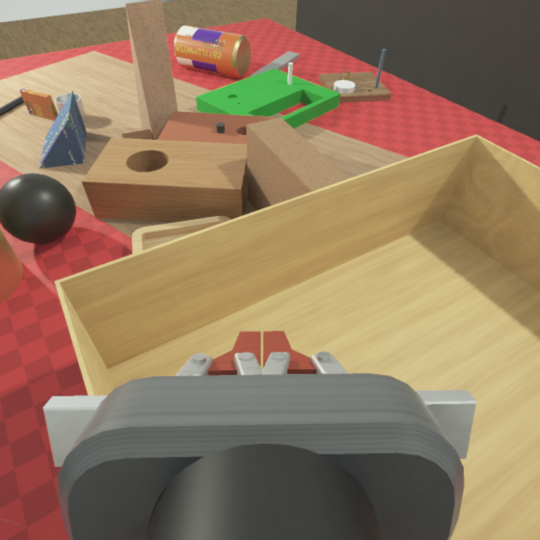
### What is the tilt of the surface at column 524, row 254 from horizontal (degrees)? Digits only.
90

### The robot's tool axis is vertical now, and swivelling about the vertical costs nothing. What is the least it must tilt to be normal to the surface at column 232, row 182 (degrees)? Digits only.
0

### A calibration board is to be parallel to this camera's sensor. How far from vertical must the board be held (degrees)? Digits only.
46

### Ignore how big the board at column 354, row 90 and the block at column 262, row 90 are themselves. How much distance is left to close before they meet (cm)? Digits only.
0.5

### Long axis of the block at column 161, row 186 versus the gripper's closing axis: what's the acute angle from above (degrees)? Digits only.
4

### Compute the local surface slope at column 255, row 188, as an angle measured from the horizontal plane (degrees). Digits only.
90

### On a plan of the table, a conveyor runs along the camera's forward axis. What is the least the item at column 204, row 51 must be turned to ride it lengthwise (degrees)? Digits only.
67

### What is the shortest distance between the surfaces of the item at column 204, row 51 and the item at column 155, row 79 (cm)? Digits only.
18.2

